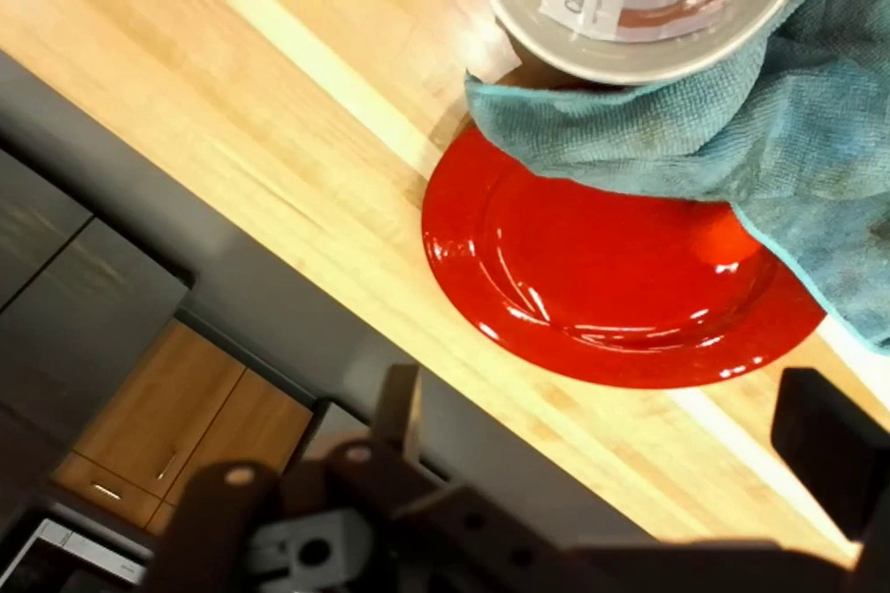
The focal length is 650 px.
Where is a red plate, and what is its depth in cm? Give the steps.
Pixel: (620, 283)
Opposite edges: (421, 219), (803, 340)
Size in pixels = sqrt((803 - 421)^2 + (340 - 219)^2) = 401 px
Physical size: about 26.0 cm
Depth = focal length * physical size / size in pixels = 650 * 26.0 / 401 = 42.1 cm
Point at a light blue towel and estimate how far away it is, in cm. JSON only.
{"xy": [859, 159], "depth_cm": 27.8}
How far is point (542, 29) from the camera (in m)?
0.23
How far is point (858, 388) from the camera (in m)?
0.46
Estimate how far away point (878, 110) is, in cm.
27.4
